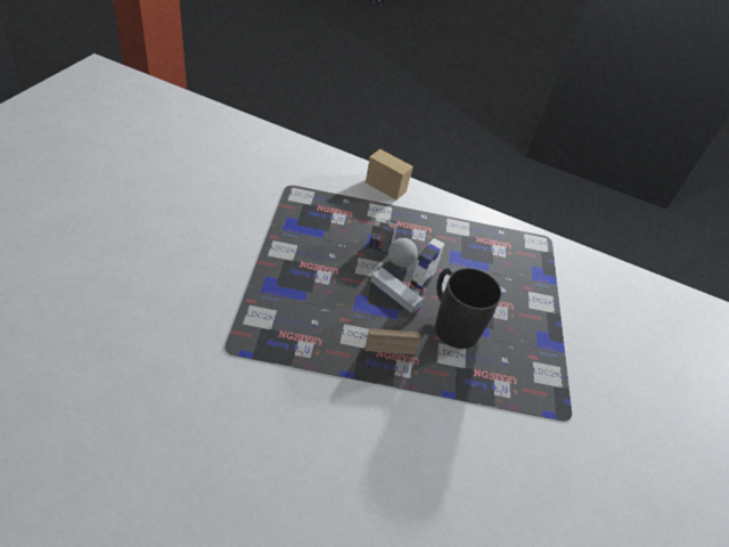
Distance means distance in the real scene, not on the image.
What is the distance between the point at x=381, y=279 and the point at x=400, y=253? 59 millimeters
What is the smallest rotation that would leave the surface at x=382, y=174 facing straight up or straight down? 90 deg
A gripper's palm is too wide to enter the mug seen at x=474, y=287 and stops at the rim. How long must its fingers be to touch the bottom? 103 millimeters
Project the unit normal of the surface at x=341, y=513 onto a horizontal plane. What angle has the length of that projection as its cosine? 90 deg
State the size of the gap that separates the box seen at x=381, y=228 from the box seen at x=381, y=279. 55 millimeters
